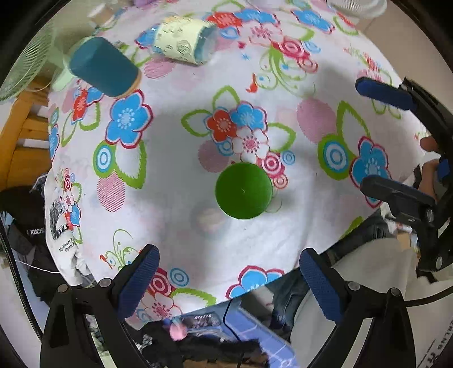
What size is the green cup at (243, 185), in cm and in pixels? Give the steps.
Physical span ≈ 4.8 cm
Edges: (243, 162), (243, 219)
Span in the image = 219 − 162 = 57 px
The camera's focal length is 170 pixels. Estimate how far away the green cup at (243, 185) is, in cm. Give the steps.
Depth = focal length × physical span ÷ span in the image = 170 × 4.8 ÷ 57 = 14.3 cm
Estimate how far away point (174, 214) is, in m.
0.199
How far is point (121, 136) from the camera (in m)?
0.198
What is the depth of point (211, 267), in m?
0.200
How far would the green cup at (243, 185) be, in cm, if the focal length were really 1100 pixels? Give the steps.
Depth = focal length × physical span ÷ span in the image = 1100 × 4.8 ÷ 57 = 92.6 cm
